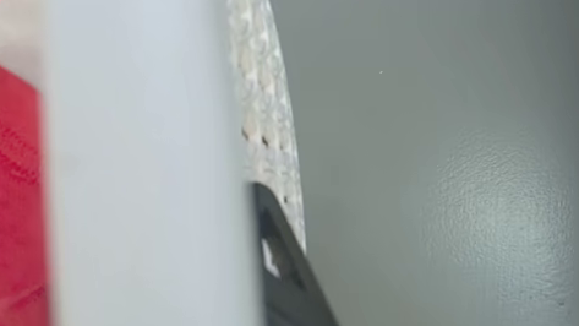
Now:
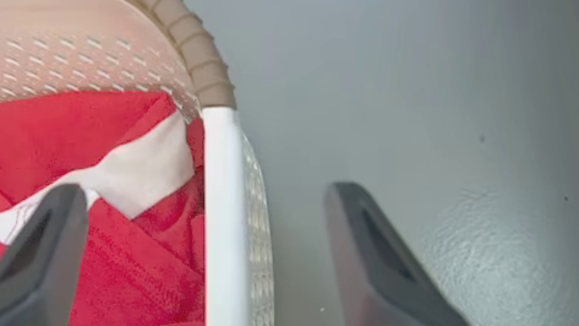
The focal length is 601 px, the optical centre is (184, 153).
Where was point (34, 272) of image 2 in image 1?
on the gripper
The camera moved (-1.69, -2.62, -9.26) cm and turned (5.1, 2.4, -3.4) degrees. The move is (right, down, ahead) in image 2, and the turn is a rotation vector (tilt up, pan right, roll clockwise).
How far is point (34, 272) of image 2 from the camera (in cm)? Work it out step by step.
Match in image 1: it moves with the camera, so can't triangulate
Depth ≈ 8.7 cm
